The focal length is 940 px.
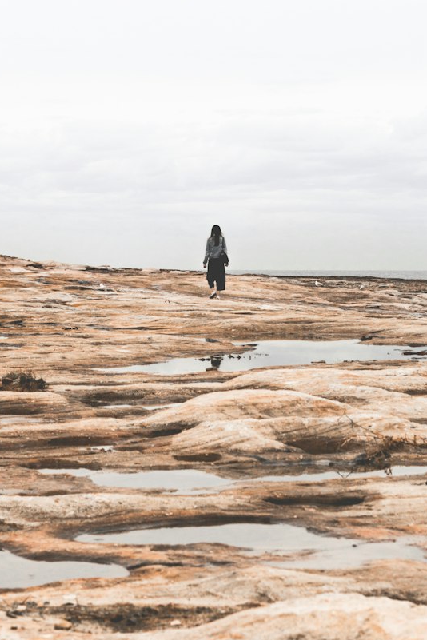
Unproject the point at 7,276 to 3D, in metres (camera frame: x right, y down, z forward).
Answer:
(-10.86, -2.28, 49.60)

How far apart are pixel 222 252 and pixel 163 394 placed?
24.4m

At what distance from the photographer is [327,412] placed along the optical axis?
15.2 meters

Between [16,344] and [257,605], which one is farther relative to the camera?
[16,344]

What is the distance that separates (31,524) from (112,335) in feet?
60.0

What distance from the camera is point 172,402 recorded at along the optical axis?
58.1 ft

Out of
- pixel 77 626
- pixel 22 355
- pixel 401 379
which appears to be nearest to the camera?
pixel 77 626

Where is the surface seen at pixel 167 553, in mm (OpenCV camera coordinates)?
(-446, 2256, 9365)

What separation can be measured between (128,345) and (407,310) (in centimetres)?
1938

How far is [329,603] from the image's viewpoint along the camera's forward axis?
22.8ft

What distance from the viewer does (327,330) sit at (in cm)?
3177

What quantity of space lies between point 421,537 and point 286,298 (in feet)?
120

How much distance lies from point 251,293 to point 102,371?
2612cm

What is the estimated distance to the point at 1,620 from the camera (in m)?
7.27

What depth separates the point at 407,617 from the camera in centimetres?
658

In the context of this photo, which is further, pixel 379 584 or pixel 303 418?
pixel 303 418

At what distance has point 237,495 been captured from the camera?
11.6m

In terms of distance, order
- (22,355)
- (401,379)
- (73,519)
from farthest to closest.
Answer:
(22,355) > (401,379) > (73,519)

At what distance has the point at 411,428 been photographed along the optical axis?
1483cm

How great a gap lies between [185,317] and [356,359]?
10.9 m

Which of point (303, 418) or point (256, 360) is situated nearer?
point (303, 418)

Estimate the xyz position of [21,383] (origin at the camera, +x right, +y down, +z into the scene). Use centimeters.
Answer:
(-376, 123, 1865)

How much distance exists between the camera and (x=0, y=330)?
30.1 meters
